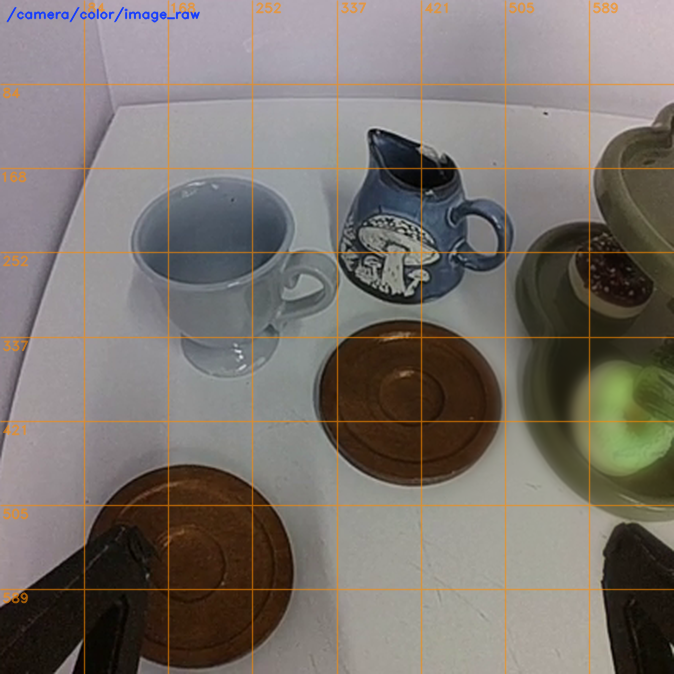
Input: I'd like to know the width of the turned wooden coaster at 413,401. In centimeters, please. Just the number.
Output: 11.0
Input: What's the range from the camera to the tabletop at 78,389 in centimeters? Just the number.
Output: 30.5
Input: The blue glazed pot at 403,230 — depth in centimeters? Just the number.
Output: 34.4
